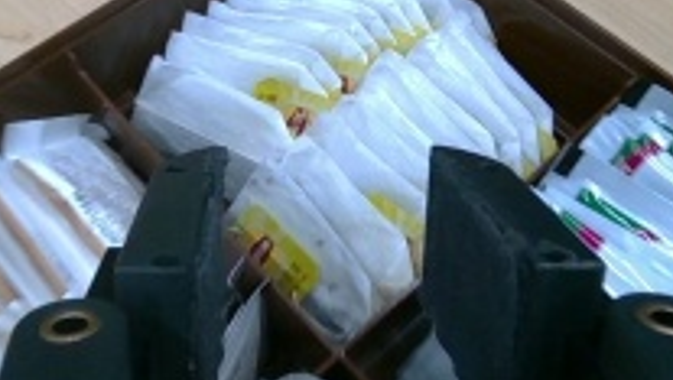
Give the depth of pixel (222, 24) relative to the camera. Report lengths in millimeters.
241 mm

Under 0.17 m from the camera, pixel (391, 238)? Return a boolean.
false

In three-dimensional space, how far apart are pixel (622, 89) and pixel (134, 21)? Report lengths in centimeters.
15.6 cm

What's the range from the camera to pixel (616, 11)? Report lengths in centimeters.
31.1 cm

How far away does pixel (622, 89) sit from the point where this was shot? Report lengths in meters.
0.225 m

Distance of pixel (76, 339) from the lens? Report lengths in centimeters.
6.4 cm

